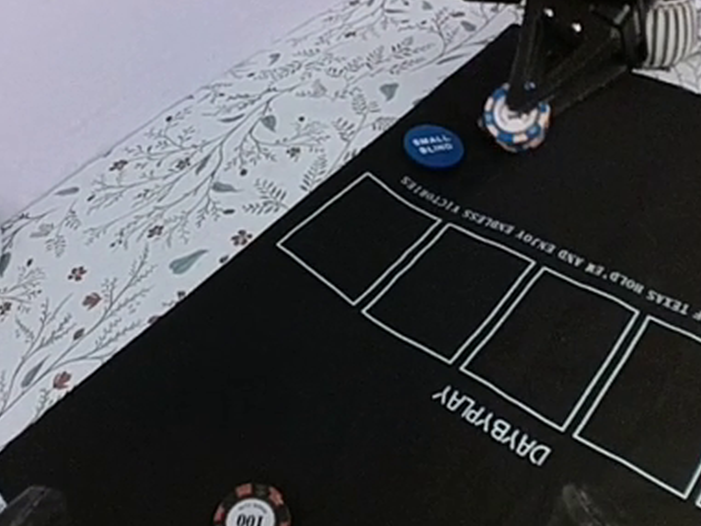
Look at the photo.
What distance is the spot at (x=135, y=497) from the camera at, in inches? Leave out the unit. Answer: 12.7
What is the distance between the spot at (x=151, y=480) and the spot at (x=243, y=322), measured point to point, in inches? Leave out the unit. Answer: 4.6
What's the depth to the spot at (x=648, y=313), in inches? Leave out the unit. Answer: 14.0
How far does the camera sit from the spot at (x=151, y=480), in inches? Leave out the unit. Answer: 13.0
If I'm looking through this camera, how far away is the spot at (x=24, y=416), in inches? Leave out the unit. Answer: 15.2
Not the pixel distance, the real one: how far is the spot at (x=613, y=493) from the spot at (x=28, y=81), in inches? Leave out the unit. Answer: 22.1
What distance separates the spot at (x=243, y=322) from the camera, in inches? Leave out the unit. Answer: 15.5
